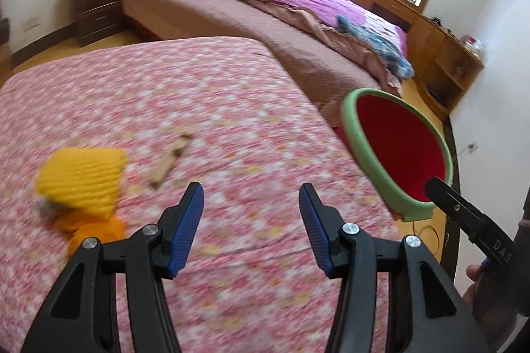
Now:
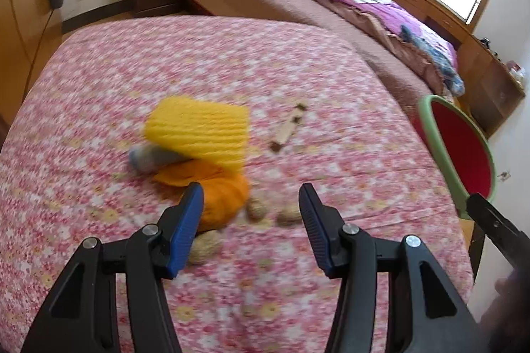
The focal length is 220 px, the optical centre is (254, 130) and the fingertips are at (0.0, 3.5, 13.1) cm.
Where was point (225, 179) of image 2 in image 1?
[101, 223]
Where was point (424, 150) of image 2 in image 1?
[345, 157]
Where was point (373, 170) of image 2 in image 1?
[268, 194]
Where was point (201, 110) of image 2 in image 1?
[79, 160]
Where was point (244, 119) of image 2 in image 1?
[113, 165]
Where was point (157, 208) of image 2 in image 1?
[64, 248]
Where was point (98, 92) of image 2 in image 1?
[21, 144]
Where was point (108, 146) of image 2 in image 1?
[28, 196]
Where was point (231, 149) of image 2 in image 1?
[96, 197]
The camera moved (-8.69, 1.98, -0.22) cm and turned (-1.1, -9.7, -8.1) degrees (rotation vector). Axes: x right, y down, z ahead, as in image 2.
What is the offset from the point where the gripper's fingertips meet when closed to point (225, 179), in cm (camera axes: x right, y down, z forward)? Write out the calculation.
Match in image 1: (101, 223)
Lens distortion: too large to triangulate
Depth ~ 15.3 cm
Right of the camera = (x - centre x) * depth / focal length = (225 - 254) * 15.3 / 220 = -2.0 cm
Down from the camera = (y - centre y) * depth / focal length = (179 - 130) * 15.3 / 220 = 3.4 cm
From the fingertips = (right, down, depth) - fingertips = (-2.0, 3.4, 15.3) - (0.0, 3.5, 13.1) = (-2.0, -0.1, 2.2) cm
Is that point where the fingertips would close? no
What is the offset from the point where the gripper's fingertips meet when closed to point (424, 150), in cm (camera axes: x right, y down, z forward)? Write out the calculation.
Match in image 1: (345, 157)
Lens distortion: too large to triangulate
Depth ~ 23.7 cm
Right of the camera ~ 23.7 cm
Down from the camera ~ 2.7 cm
From the fingertips = (right, down, depth) - fingertips = (23.7, 2.7, 23.7) - (0.0, 3.5, 13.1) = (23.7, -0.8, 10.6) cm
Is that point where the fingertips would close? no
